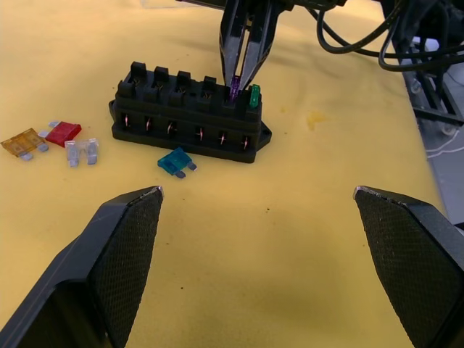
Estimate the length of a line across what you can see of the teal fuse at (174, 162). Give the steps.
Actual size: about 1.8 cm
Edge pixels: (168, 153), (184, 176)
Apparent size = sqrt((184 - 168)^2 + (176 - 153)^2) = 28 px
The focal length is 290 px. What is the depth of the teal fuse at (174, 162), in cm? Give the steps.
Depth = focal length * actual size / apparent size = 290 * 1.8 / 28 = 18.6 cm
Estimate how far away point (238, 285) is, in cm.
13.4
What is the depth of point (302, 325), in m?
0.125
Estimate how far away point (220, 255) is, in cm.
14.3
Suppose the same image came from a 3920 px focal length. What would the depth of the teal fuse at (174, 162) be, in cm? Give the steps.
Depth = focal length * actual size / apparent size = 3920 * 1.8 / 28 = 252.0 cm
